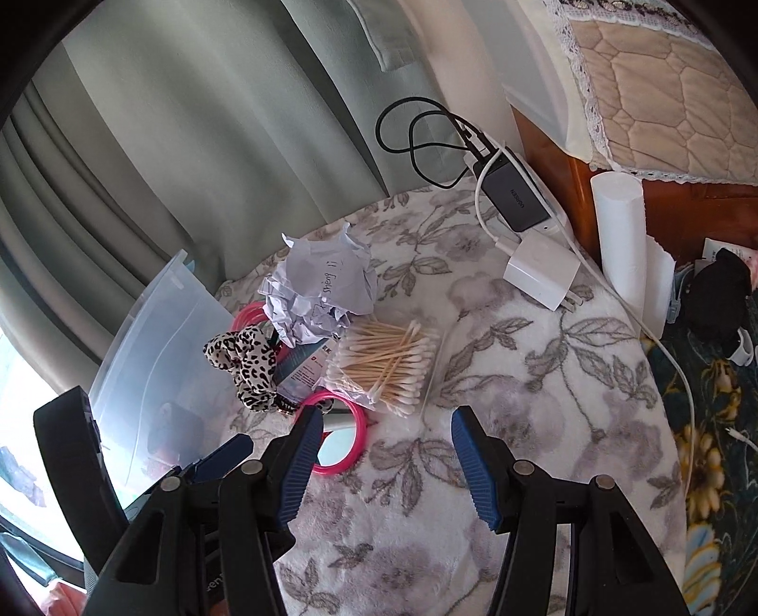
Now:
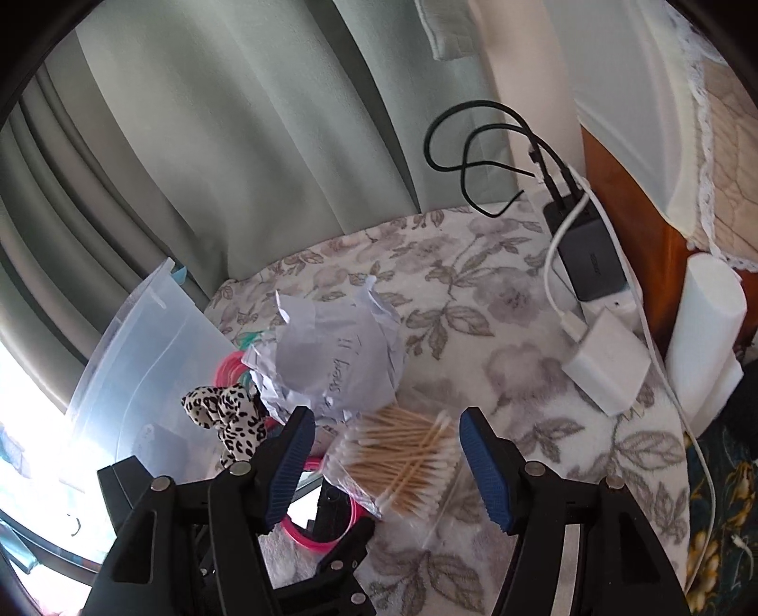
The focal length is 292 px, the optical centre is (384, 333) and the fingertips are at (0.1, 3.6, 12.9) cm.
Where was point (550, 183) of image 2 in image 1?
[472, 148]
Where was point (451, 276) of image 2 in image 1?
[416, 238]
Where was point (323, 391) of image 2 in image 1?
[319, 293]
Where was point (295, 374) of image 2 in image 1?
[299, 282]
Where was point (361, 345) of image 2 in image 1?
[343, 265]
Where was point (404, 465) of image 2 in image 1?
[387, 362]
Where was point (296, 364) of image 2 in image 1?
[299, 275]
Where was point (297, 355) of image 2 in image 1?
[299, 268]
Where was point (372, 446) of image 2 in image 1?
[361, 350]
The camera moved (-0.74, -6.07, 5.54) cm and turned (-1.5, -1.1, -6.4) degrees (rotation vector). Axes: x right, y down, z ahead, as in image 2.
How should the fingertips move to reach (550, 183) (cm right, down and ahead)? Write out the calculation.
In image 1: (472, 148)
Lens distortion: too large to triangulate
Depth by eye ≈ 13.7 cm
Right of the camera ≈ 10.0 cm
Down from the camera ≈ -9.0 cm
Offset = (right, down, depth) - fingertips = (10.0, -9.0, 13.7) - (0.1, 3.6, 12.9) = (9.9, -12.6, 0.8) cm
Between the fingers? no
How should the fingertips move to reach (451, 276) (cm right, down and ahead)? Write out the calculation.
In image 1: (416, 238)
Lens distortion: small
Without the rotation = (416, 238) rotated by (1.5, 1.1, 6.4) degrees = (433, 234)
Disparity in y = 234 - 276 = -42 px
Pixels from centre = 234 - 333 = -99 px
Depth = (focal length × move down - pixels from centre × move ahead) / disparity = (292 × (-6.07) - (-99) × 5.54) / (-42) = (-1772.44 - (-548.46)) / (-42) = -1223.98 / (-42) = 29.1 cm
Right of the camera ≈ 6.9 cm
Down from the camera ≈ -6.0 cm
Offset = (right, down, depth) - fingertips = (6.9, -6.0, 29.1) - (0.1, 3.6, 12.9) = (6.8, -9.6, 16.2) cm
Between the fingers? no
